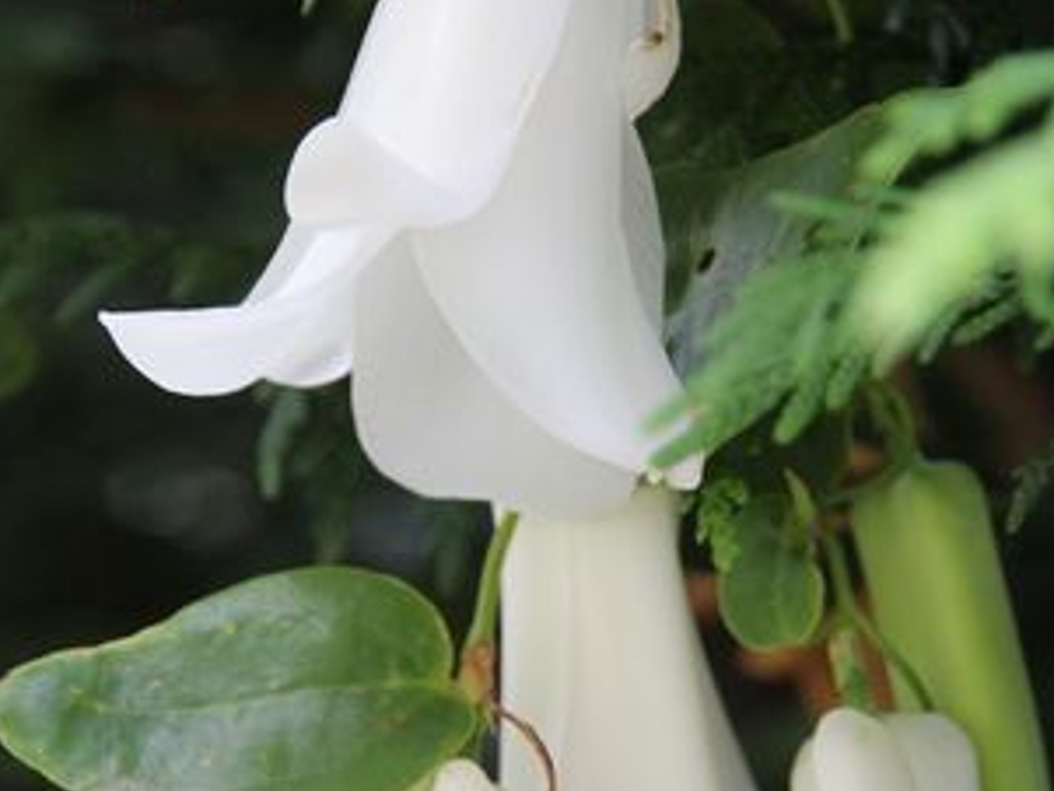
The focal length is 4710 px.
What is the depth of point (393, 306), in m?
0.43
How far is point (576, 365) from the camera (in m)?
0.42
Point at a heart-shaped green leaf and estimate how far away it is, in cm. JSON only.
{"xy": [246, 708], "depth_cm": 45.0}
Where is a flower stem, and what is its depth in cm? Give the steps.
Location: (488, 586)
Opposite edges: (463, 659), (509, 509)
Size in the image = √((509 - 463)² + (659 - 509)²) = 157 px
True size ≈ 1.5 cm
Depth = focal length · true size / size in the image = 4710 · 1.5 / 157 = 45.0 cm
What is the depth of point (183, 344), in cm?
41.7
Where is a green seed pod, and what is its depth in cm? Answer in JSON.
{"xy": [964, 659], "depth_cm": 46.8}
